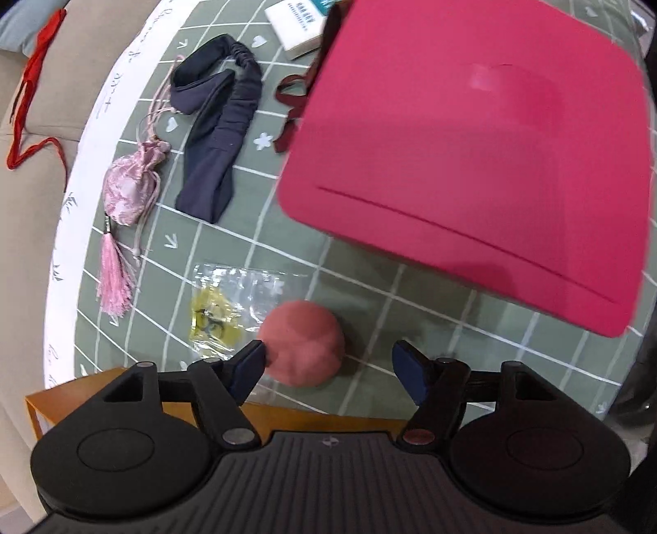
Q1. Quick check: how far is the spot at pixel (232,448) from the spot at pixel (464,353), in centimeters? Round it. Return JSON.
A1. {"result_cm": 17}

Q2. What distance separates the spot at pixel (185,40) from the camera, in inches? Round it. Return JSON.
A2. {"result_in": 9}

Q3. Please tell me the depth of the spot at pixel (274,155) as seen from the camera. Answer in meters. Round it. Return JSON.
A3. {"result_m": 0.20}

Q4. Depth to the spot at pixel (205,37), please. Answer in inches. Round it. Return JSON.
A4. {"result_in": 9}

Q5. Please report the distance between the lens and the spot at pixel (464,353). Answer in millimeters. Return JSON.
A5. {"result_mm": 182}

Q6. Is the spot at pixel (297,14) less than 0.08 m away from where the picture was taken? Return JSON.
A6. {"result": false}

